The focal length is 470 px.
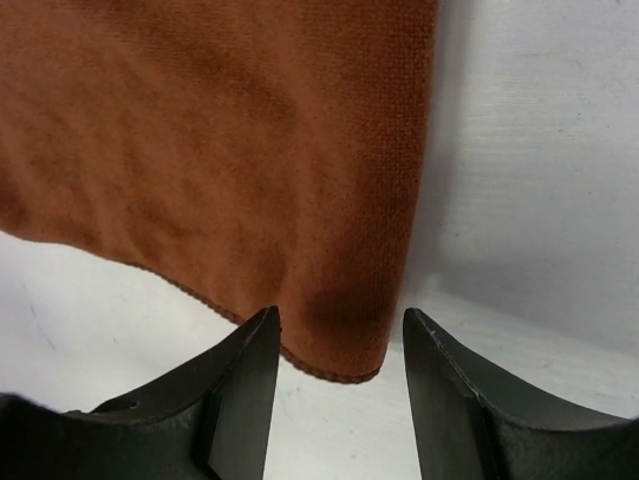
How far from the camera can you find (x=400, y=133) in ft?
0.425

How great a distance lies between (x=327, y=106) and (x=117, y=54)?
87mm

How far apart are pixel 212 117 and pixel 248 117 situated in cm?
1.6

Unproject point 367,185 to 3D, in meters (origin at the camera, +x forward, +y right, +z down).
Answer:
(0.138, 0.014, -0.016)

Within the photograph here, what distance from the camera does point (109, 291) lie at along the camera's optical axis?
0.280m

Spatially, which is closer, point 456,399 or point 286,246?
point 456,399

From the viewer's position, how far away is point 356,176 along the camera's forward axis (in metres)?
0.138

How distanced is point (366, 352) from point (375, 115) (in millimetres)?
82

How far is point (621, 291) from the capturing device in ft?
0.418

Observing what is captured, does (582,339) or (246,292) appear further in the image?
(246,292)

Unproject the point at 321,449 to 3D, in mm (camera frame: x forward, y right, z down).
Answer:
(239, 1, 110)

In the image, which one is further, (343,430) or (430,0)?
(343,430)

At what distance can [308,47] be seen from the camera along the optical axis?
0.419ft

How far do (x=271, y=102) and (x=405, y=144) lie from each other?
0.149 feet

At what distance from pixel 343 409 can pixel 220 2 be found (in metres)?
0.172

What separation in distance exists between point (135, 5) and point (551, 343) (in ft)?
0.570

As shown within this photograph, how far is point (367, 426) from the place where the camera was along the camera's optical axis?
21.1cm

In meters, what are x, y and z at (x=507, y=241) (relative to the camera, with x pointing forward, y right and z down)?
(0.139, 0.058, 0.001)

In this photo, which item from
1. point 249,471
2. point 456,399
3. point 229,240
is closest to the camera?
point 456,399

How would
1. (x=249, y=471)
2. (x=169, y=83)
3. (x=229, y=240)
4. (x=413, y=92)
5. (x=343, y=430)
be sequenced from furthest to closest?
1. (x=343, y=430)
2. (x=229, y=240)
3. (x=169, y=83)
4. (x=413, y=92)
5. (x=249, y=471)

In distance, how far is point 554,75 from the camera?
11.5cm

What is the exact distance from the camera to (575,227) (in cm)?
12.7

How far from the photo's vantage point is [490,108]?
12.6 centimetres
